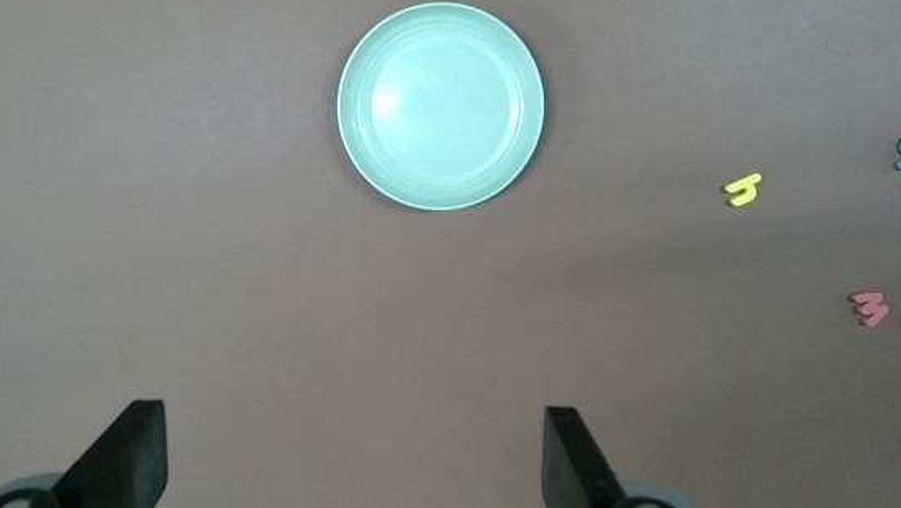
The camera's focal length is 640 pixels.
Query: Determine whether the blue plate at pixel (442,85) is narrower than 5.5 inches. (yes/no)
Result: No.
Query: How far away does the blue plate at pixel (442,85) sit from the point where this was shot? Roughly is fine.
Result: ~25 inches.
